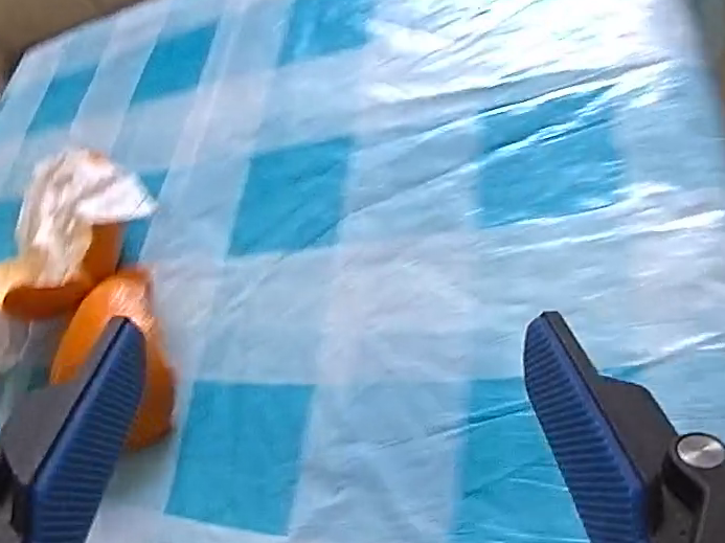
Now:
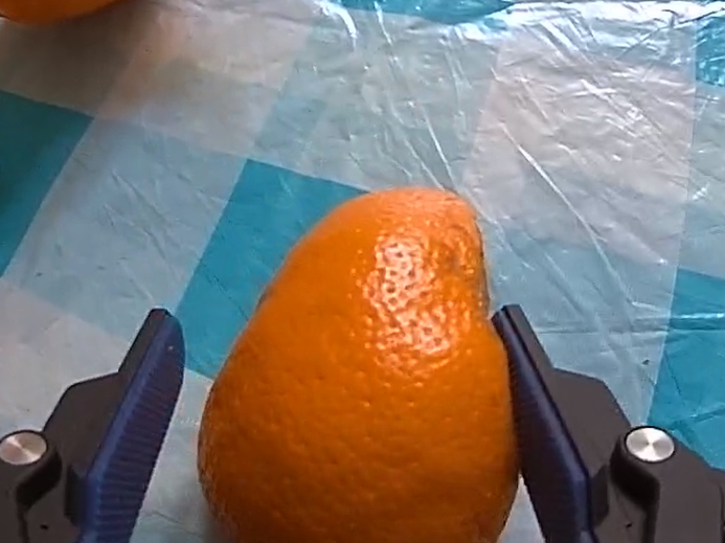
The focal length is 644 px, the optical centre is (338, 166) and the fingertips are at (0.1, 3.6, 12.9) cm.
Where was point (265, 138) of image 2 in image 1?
[202, 364]
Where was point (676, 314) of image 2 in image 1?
[469, 413]
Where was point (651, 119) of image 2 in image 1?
[443, 273]
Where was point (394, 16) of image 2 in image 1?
[268, 254]
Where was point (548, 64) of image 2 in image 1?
[368, 257]
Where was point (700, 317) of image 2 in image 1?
[487, 411]
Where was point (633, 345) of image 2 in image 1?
[440, 442]
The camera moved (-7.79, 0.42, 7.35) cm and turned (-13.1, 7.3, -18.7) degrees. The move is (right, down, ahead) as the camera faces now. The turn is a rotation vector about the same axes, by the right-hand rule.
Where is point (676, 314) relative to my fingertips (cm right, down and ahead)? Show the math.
In image 1: (469, 413)
Lens distortion: too large to triangulate
Depth by eye: about 12.5 cm
Right of the camera: about 7.4 cm
Down from the camera: about 3.2 cm
From the fingertips = (right, down, depth) - fingertips = (7.4, 3.2, 12.5) - (0.1, 3.6, 12.9) = (7.3, -0.4, -0.4) cm
Between the fingers? no
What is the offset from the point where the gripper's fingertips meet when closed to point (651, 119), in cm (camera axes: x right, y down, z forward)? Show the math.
In image 1: (443, 273)
Lens distortion: too large to triangulate
Depth by eye: about 15.0 cm
Right of the camera: about 8.0 cm
Down from the camera: about -1.2 cm
From the fingertips = (right, down, depth) - fingertips = (8.0, -1.2, 15.0) - (0.1, 3.6, 12.9) = (7.9, -4.8, 2.1) cm
Between the fingers? no
